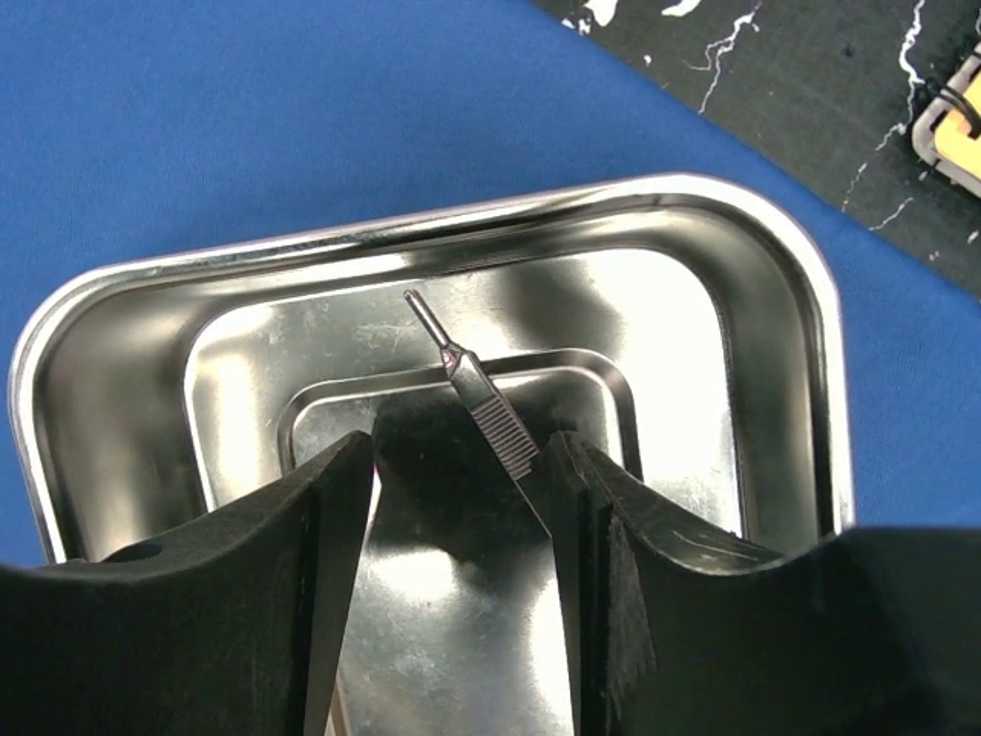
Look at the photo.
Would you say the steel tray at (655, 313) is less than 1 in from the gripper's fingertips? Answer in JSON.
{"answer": false}
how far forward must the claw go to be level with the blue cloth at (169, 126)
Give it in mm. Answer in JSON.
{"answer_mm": 65}
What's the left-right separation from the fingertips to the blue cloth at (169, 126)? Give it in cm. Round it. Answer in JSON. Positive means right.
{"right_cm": -7}
